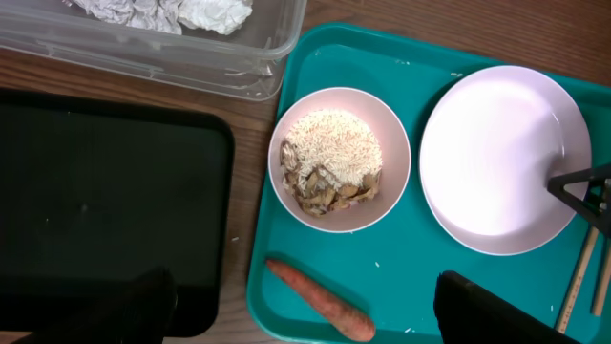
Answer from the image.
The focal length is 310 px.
If someone blew on the teal tray seen at (406, 70) from the side facing the middle of the photo, which way would it drift in the image, right or left?
right
Say the teal tray seen at (406, 70) is blown rightward. Does it drift toward the middle or the edge of the image?
the edge
